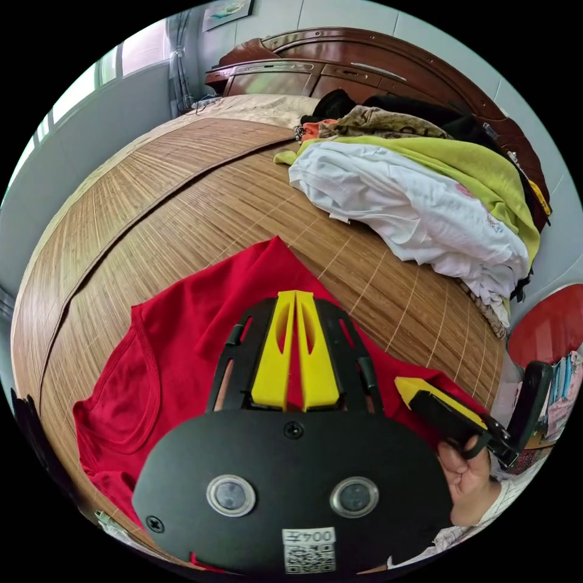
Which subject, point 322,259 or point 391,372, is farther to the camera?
point 322,259

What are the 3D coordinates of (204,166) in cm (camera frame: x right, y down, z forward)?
(-19.3, -28.1, 27.6)

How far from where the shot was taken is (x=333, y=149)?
7.05 inches

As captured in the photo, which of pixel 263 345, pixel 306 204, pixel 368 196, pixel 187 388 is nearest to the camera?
pixel 263 345

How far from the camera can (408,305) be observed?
201mm

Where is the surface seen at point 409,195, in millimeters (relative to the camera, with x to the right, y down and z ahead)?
(135, -117, 153)

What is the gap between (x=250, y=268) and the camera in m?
0.17

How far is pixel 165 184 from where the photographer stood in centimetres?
24.9

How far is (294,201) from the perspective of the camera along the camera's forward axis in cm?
25.1

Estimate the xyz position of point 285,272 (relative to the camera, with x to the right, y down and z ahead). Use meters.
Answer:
(-0.009, -0.026, 0.180)

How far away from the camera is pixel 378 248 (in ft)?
0.76

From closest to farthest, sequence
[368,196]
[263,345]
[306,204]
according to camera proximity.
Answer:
[263,345] → [368,196] → [306,204]

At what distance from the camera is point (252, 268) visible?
175 millimetres

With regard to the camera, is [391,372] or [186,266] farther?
[186,266]

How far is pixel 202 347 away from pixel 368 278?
0.696 feet

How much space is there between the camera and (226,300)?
170 mm

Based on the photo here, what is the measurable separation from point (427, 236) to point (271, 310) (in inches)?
9.13

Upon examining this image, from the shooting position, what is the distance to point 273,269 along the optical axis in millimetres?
178

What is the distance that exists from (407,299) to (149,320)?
1.046ft

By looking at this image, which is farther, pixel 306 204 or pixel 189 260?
pixel 306 204

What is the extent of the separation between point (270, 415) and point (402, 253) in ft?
0.87

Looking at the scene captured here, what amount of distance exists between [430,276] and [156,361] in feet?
1.29

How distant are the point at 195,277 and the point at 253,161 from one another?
0.30m
